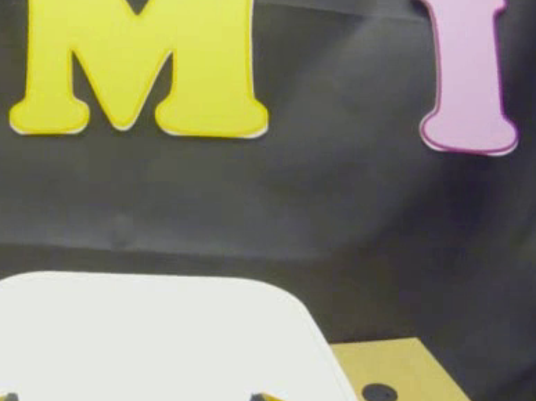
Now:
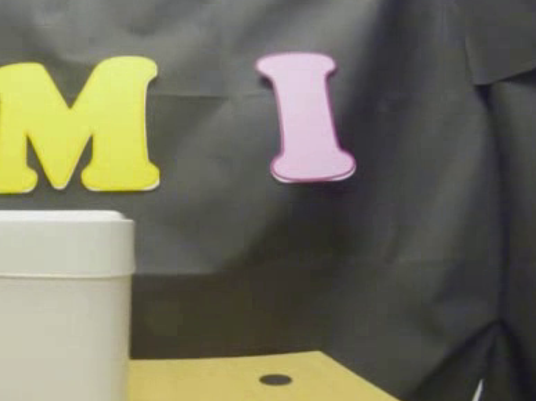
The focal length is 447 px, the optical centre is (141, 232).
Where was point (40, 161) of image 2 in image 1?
[94, 89]
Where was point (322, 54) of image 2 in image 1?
out of view
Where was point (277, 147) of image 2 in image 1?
[431, 99]
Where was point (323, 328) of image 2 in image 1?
[431, 322]
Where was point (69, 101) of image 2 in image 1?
[136, 4]
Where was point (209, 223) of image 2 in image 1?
[332, 193]
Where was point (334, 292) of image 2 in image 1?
[454, 285]
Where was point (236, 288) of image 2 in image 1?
[350, 275]
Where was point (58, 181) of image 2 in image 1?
[121, 119]
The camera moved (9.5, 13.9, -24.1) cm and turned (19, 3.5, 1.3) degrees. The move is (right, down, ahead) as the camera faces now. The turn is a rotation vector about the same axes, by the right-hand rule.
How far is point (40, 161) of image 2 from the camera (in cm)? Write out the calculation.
Same point in image 1: (94, 89)
Lens distortion: too large to triangulate
Depth by eye ≈ 82.9 cm
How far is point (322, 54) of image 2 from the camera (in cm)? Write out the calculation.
Same point in image 1: out of view, so can't triangulate
Depth by eye ≈ 76.5 cm
